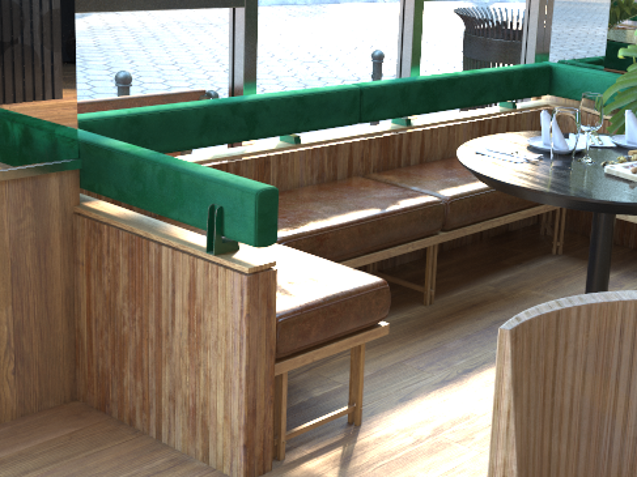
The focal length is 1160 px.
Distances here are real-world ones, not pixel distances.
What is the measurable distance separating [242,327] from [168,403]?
45 cm

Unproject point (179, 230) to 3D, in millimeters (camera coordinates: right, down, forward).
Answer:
(-392, -24, 3496)

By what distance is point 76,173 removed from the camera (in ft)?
12.1

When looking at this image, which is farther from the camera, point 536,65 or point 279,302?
point 536,65

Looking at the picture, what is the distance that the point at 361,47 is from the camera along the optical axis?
16.6 ft

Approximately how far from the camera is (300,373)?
4.10m

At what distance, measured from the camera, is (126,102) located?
4.29 metres

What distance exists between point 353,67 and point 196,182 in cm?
190

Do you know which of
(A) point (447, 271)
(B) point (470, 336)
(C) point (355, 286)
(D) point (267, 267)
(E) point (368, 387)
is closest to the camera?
(D) point (267, 267)

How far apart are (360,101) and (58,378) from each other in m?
1.72

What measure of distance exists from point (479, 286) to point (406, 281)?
0.37 metres

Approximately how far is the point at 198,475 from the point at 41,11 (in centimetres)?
139

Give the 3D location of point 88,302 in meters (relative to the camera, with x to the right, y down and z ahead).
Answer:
(-0.69, 0.19, 3.75)

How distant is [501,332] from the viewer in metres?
1.46

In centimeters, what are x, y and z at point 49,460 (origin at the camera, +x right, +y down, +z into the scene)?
(-74, 63, 350)

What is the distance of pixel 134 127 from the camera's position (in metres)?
4.09

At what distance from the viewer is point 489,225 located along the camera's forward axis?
15.9 ft

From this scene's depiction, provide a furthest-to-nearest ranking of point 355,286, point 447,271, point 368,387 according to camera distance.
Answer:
point 447,271 > point 368,387 > point 355,286

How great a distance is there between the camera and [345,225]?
13.9 ft

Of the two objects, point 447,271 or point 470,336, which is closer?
point 470,336

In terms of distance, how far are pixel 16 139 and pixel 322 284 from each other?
37.8 inches

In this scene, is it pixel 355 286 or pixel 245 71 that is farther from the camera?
pixel 245 71

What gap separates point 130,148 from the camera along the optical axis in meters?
3.55
